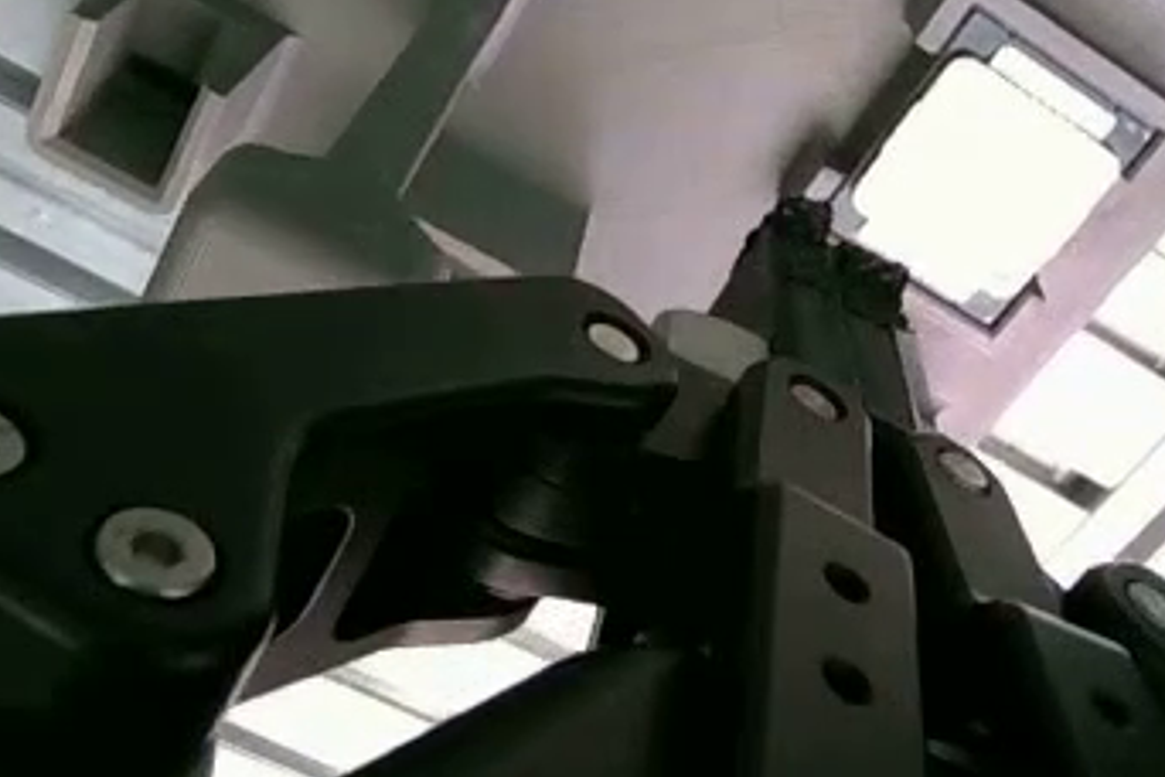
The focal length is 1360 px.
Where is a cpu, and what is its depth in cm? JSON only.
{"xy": [979, 178], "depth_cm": 27.3}
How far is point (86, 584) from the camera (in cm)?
7.0
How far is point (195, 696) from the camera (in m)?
0.072
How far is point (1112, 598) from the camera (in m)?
0.116
